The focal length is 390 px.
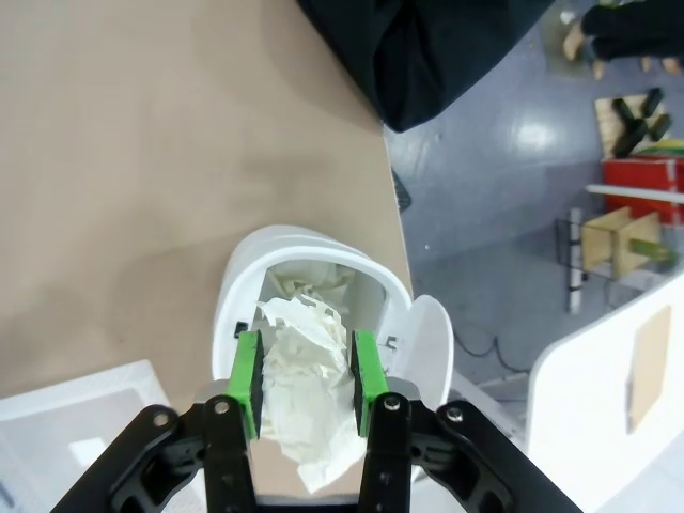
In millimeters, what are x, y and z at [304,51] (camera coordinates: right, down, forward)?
(-35, -203, 329)

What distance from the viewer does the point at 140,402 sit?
1.159 feet

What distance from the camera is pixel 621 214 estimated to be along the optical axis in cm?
144.5

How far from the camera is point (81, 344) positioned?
12.95 inches

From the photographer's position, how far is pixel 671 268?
1.176 meters

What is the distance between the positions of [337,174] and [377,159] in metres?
0.044

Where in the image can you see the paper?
(296, 390)

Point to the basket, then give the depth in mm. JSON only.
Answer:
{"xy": [74, 417], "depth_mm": 337}

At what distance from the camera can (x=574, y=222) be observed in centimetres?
153.5

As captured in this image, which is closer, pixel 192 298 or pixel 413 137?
pixel 192 298

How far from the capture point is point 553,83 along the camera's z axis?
1425 millimetres

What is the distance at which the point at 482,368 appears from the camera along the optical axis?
1610 mm

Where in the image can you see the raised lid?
(433,337)

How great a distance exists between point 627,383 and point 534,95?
4.228ft

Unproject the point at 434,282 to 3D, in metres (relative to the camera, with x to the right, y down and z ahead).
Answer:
(0.353, 0.061, 1.449)

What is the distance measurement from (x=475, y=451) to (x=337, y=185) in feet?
1.012

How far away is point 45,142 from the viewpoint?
0.281 metres

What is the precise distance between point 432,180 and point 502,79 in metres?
0.551

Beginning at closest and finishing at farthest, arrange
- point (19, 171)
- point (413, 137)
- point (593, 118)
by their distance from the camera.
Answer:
point (19, 171) < point (413, 137) < point (593, 118)

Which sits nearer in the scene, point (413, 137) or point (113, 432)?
point (113, 432)
